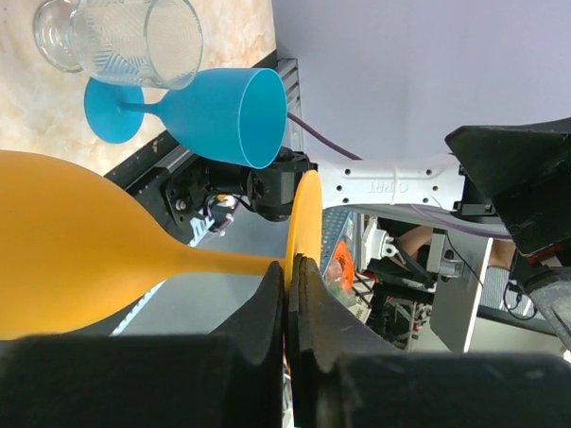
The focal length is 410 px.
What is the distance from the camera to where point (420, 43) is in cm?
65.0

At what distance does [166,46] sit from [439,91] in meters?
0.527

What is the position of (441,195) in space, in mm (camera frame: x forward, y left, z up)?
(501, -194, 23)

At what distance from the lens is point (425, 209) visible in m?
0.787

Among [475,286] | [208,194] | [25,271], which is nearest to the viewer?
[25,271]

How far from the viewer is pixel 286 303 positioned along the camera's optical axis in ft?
0.347

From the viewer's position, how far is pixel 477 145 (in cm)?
22.0

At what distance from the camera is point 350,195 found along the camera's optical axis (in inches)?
19.68

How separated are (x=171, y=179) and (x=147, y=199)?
0.130 feet

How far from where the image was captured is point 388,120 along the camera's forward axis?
756 mm

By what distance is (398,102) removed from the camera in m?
0.726

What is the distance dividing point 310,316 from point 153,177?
41.8cm

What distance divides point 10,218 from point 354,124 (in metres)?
0.710

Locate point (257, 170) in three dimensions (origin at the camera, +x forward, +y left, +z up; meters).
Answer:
(0.486, 0.033, 0.052)

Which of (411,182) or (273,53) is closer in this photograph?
(411,182)

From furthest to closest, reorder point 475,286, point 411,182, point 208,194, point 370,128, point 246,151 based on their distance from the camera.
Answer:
point 475,286, point 370,128, point 208,194, point 411,182, point 246,151

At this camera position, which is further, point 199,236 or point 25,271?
point 199,236

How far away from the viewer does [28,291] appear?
0.141 m

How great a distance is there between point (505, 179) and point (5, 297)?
254mm

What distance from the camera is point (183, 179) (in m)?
0.509

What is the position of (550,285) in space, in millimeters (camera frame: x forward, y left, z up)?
(147, -98, -26)

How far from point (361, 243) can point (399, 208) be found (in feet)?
1.934

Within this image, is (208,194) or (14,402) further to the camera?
(208,194)
